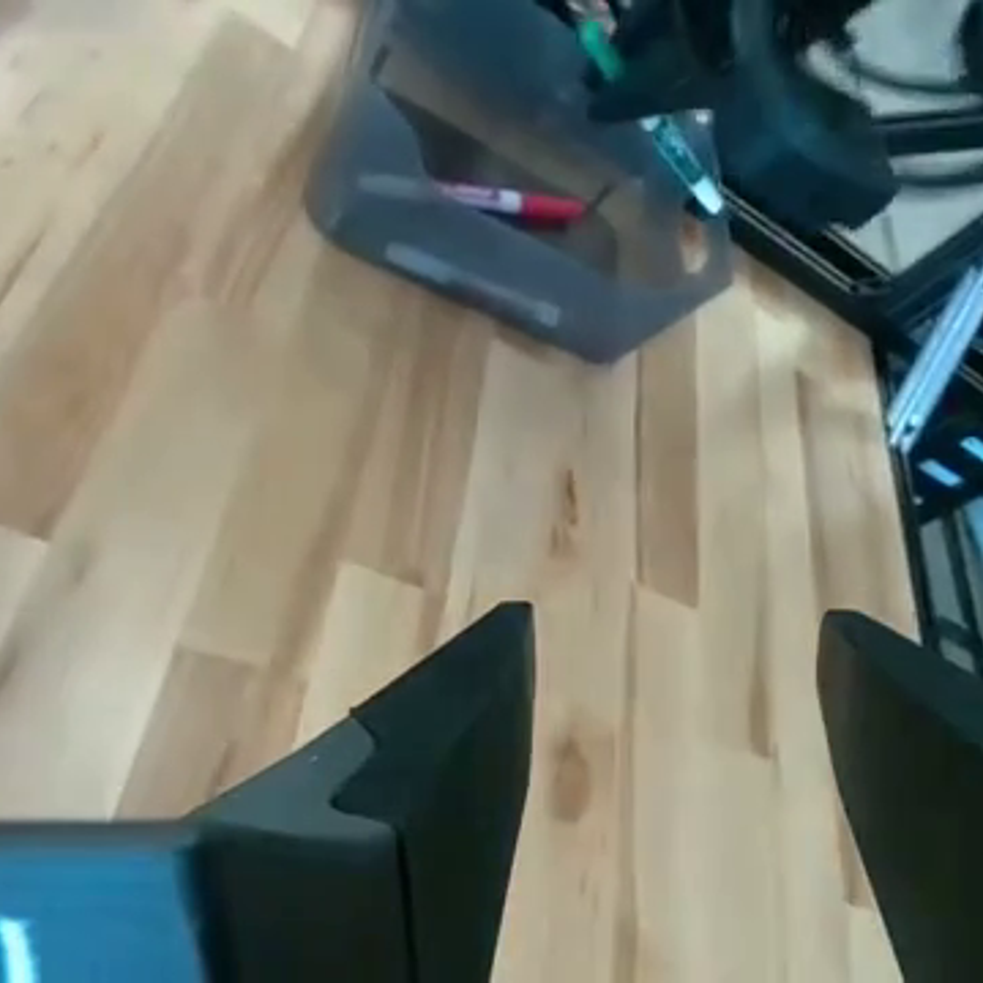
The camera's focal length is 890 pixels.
[request] Before grasping the marker at <613, 66>, what lateral and vertical alignment move is needed? Measure in inches. Format: JSON Use signs: + is right and down.
[reply] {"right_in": -0.5, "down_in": -3.8}
[request] Does the TCP fall short of the marker at <613, 66> after 19 inches along its heading? Format: JSON
[reply] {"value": false}
